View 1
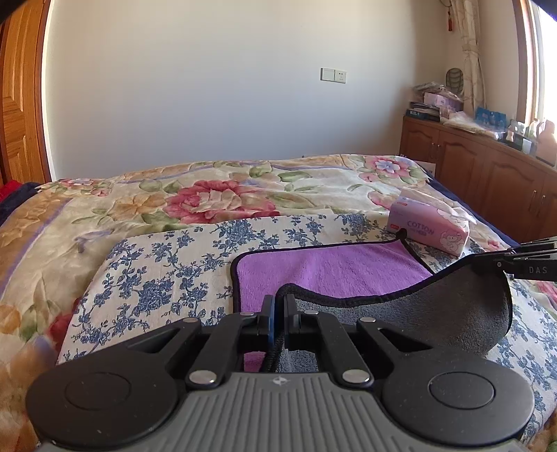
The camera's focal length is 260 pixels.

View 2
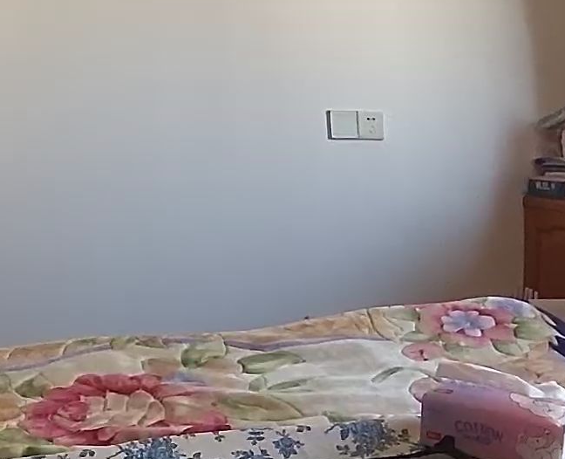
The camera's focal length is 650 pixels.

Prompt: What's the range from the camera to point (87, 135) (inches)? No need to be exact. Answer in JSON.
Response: {"estimate_in": 69}

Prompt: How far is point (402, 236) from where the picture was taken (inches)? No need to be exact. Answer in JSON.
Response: {"estimate_in": 79}

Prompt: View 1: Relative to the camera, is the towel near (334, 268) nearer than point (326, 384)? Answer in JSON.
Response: {"estimate": false}

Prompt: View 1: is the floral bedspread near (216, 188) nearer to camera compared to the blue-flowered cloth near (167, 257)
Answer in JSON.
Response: {"estimate": false}

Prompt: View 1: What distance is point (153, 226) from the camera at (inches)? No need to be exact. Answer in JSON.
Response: {"estimate_in": 18}

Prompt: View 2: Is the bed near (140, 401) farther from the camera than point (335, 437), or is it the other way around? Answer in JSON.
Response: {"estimate": "bed near (140, 401)"}

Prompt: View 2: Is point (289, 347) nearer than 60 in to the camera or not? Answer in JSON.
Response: {"estimate": true}

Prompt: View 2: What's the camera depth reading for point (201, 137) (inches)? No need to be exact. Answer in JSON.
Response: {"estimate_in": 72}

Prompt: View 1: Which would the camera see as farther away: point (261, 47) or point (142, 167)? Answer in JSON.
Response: {"estimate": "point (142, 167)"}

